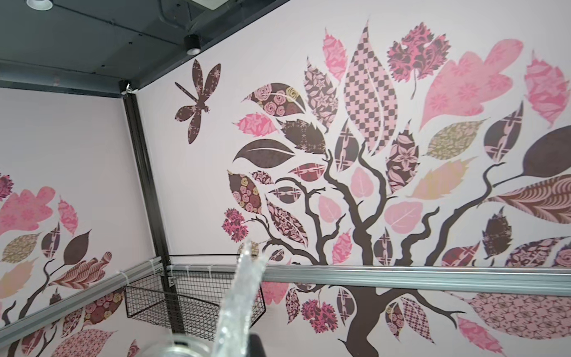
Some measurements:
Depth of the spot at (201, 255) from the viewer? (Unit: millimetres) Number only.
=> 791
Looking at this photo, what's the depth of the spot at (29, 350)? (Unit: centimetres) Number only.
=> 52.4
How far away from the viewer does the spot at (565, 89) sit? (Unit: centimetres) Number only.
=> 46.7
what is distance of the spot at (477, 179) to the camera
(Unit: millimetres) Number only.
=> 521
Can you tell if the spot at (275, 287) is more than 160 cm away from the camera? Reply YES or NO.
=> NO
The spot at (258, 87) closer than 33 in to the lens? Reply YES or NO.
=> YES
